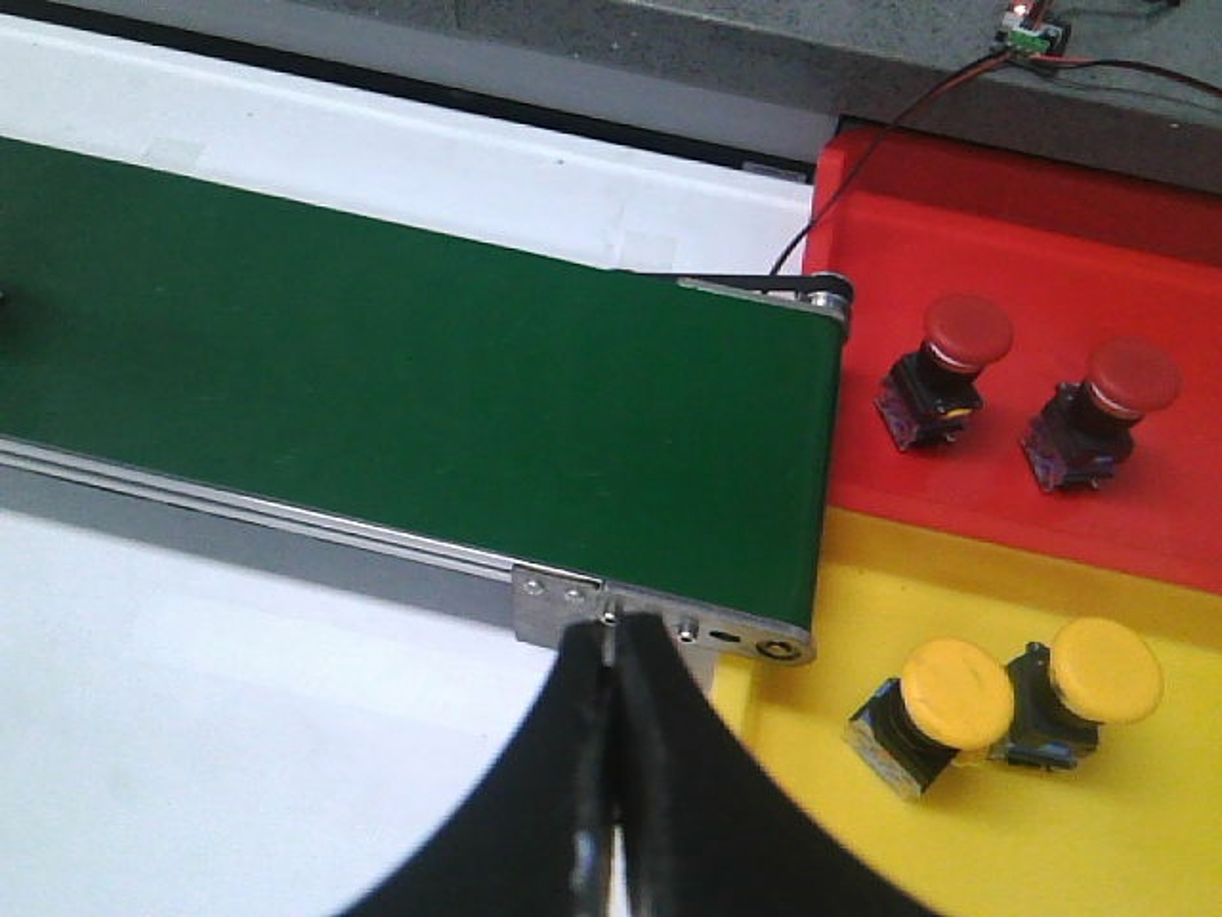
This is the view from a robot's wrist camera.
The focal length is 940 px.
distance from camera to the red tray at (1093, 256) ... 54 cm
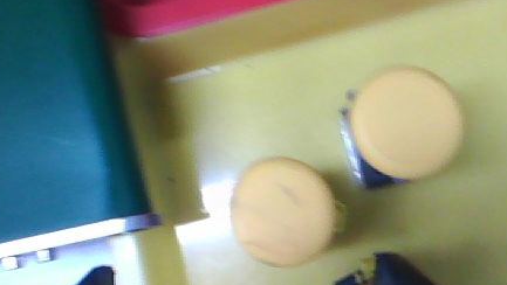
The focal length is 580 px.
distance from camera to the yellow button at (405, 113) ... 20 cm
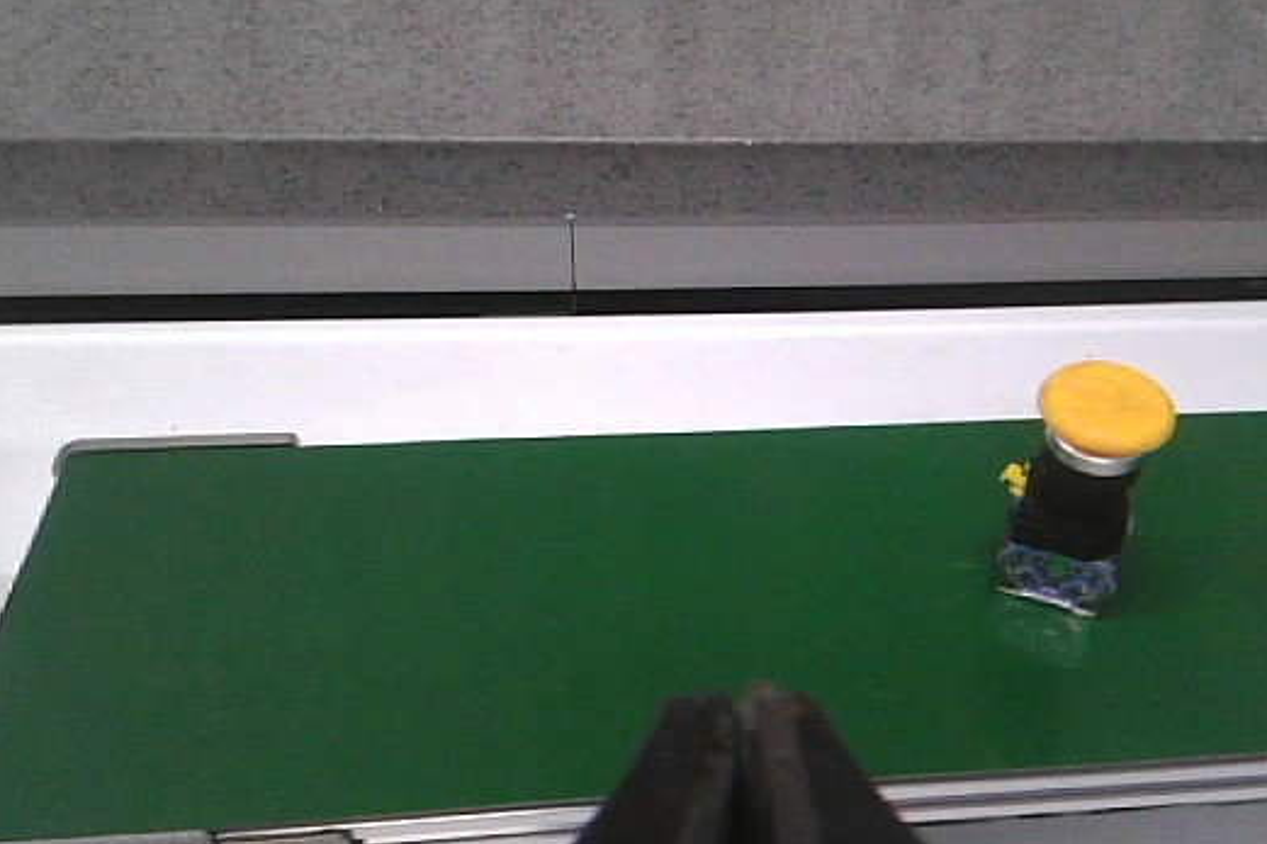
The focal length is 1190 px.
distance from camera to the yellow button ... 35 cm
